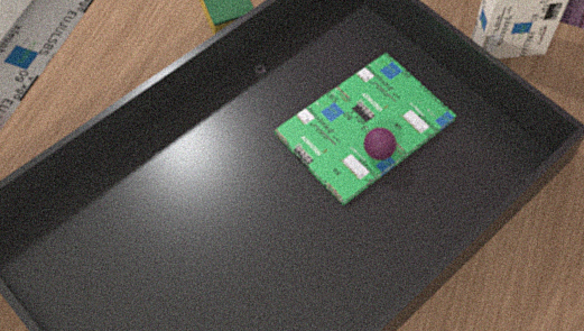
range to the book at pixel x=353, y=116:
96.7 centimeters
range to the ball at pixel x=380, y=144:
90.3 centimeters
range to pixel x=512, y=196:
83.8 centimeters
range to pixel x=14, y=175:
85.7 centimeters
